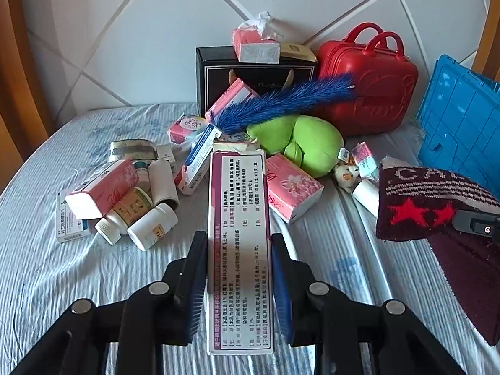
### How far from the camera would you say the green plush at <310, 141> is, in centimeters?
approximately 49.4cm

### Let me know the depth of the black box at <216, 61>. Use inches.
approximately 20.1in

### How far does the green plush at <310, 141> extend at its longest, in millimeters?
approximately 161mm

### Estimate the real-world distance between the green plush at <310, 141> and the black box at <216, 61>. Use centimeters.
approximately 25.6cm

